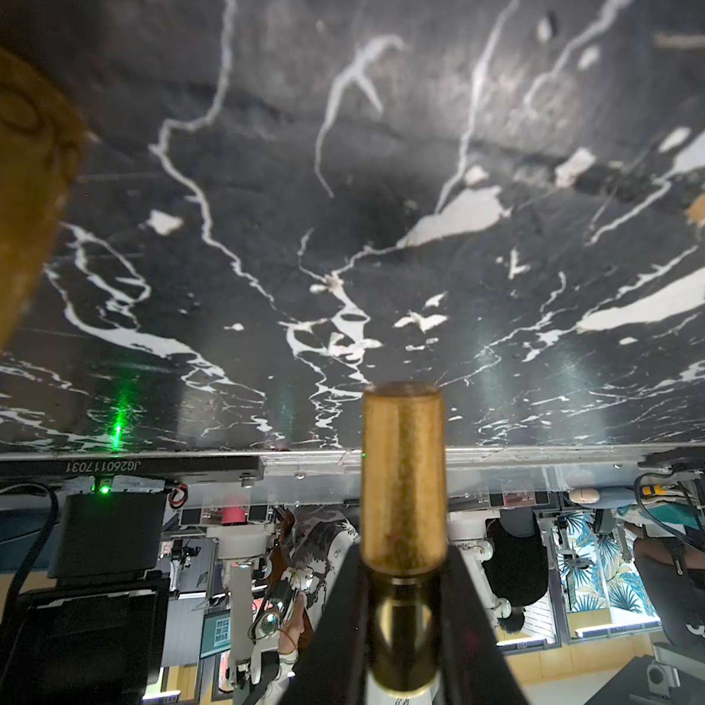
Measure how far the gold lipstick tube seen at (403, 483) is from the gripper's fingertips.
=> roughly 3.3 cm
